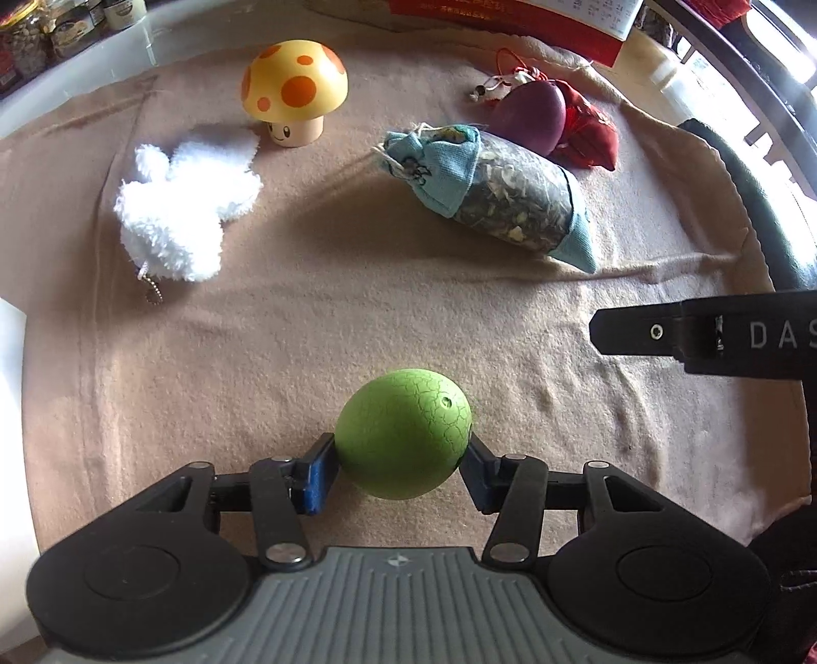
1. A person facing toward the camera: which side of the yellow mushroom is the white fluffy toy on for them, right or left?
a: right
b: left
a
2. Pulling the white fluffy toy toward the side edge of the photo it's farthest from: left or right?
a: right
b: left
a
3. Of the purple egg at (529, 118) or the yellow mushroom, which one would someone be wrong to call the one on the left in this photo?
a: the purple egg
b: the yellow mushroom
a
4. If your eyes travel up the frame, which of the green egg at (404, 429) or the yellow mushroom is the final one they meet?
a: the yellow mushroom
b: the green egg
a
